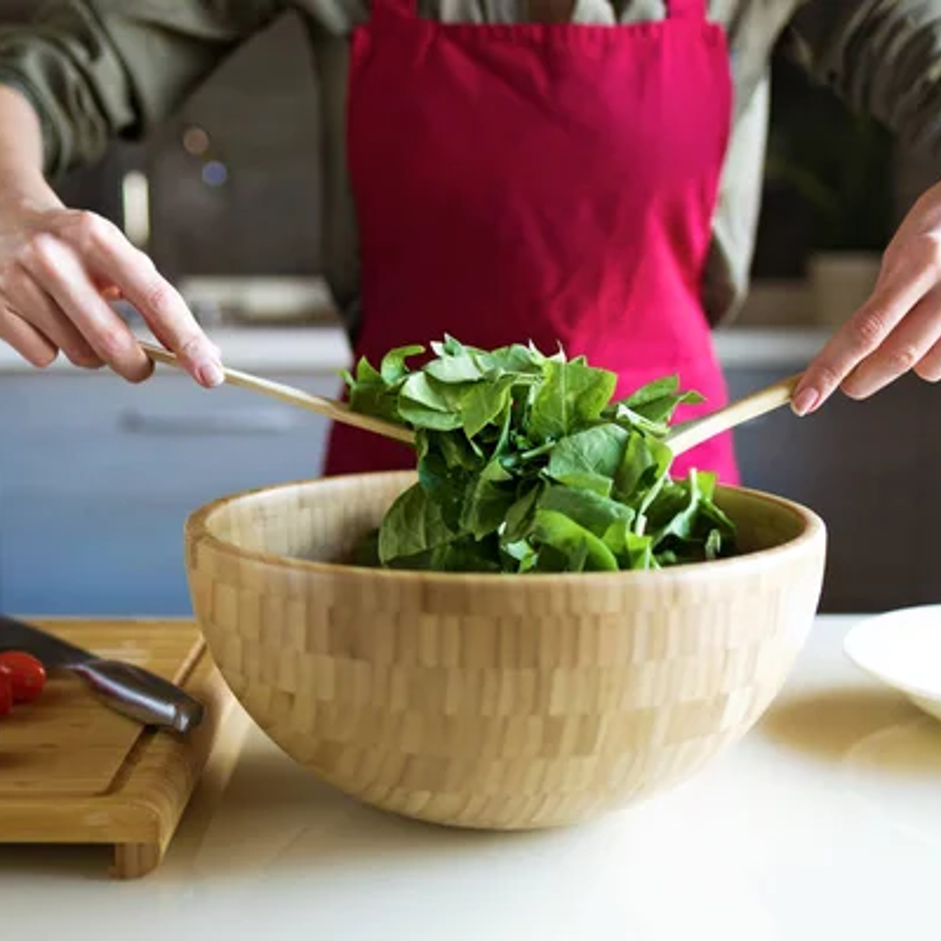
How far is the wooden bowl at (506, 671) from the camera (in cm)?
54.1
